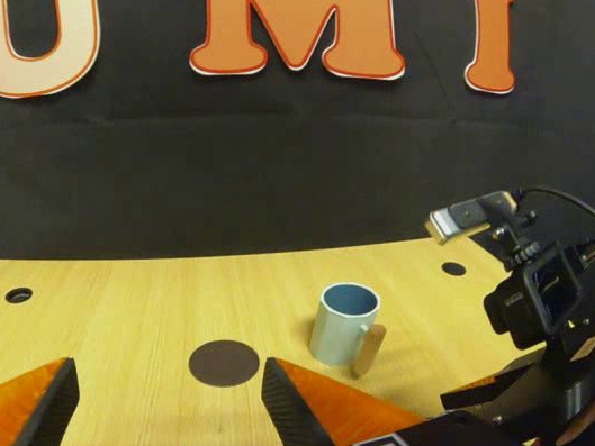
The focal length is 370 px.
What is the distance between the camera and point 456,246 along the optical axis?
2.854 ft

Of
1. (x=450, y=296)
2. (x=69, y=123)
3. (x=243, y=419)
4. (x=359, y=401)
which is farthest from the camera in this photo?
(x=450, y=296)

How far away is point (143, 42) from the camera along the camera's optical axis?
0.489m

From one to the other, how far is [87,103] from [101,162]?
0.416ft

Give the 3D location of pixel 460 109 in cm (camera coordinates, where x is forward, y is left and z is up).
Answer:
(71.7, -38.9, 26.6)

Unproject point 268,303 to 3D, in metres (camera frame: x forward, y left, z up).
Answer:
(0.611, 0.044, -0.158)

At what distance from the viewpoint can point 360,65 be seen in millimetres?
605

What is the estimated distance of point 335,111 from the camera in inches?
25.40

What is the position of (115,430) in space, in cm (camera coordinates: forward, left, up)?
(31.5, 18.1, -28.3)

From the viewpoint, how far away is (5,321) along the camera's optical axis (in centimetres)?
43.3

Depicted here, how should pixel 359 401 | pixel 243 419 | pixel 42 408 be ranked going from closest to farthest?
pixel 42 408, pixel 359 401, pixel 243 419

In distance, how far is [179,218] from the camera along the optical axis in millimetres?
664

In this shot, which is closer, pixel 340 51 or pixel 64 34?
pixel 64 34

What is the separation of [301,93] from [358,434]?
61.6cm

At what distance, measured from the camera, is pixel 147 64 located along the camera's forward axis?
511 millimetres

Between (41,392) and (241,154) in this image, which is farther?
(241,154)

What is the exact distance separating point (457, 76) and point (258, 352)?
71.7 cm

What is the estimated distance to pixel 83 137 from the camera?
536 mm

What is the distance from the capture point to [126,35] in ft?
1.558

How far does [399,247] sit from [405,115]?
339 mm

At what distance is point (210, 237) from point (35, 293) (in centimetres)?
37.0

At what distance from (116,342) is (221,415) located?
0.212 meters
